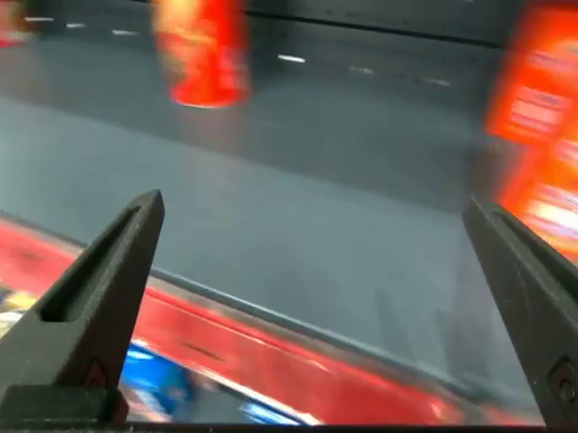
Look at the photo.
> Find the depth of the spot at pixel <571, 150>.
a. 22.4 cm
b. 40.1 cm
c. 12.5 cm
a
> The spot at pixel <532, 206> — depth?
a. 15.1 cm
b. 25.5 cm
b
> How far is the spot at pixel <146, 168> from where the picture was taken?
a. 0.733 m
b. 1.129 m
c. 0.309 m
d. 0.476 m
c
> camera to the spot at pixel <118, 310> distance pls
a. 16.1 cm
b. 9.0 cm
b
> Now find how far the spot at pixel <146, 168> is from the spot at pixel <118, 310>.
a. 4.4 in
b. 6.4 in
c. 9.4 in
c
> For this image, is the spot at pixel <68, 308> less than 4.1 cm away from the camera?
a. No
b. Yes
a
